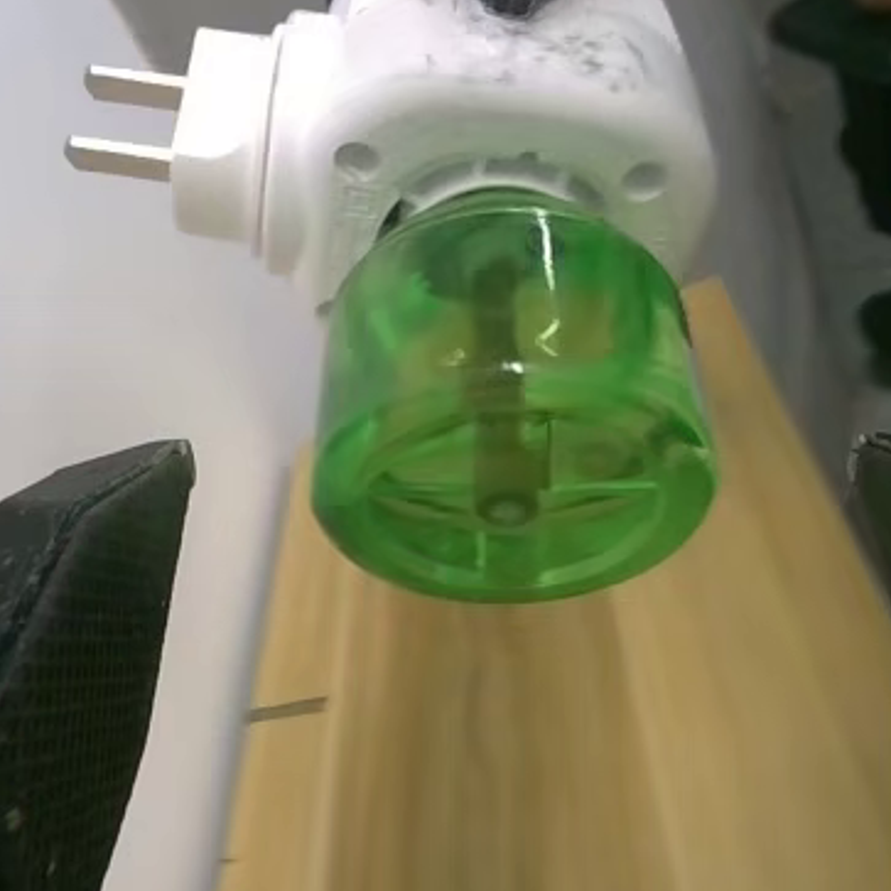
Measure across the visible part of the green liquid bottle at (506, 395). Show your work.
Real size: about 3.8 cm
Endpoints: (325, 395), (698, 395)
Size in pixels = 698 - 325 = 373 px
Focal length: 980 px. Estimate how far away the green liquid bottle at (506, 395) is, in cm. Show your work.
Distance from the camera = focal length * real size / size in pixels = 980 * 3.8 / 373 = 10.0 cm
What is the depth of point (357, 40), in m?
0.116
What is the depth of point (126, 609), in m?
0.082
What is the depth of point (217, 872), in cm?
42.0
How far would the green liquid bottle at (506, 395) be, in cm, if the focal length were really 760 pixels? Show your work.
Distance from the camera = focal length * real size / size in pixels = 760 * 3.8 / 373 = 7.7 cm
